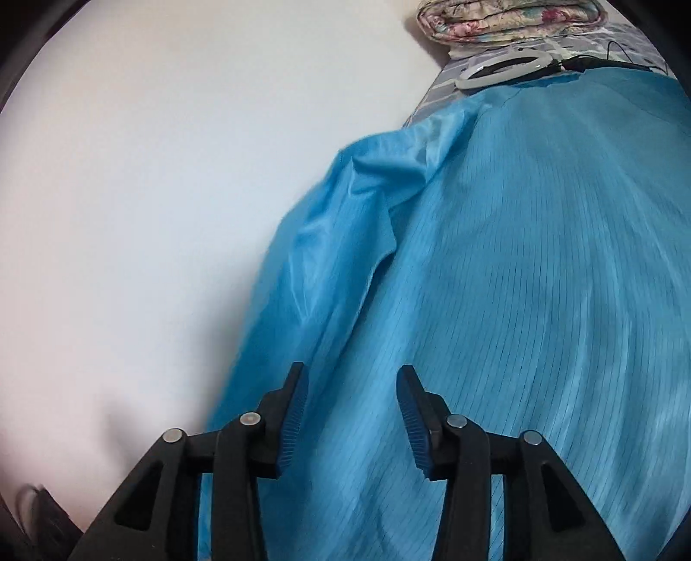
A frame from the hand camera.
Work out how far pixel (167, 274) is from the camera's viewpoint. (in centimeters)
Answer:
Pixel (167, 274) lies at roughly 30.9 centimeters from the camera.
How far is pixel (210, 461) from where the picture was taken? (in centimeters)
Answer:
The depth of pixel (210, 461) is 6.1 centimeters.
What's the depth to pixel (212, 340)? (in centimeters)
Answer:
From the lens, pixel (212, 340) is about 35.1 centimeters away.
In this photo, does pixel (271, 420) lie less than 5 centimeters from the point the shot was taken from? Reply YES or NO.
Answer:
NO
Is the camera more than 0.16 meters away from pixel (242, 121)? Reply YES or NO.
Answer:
YES
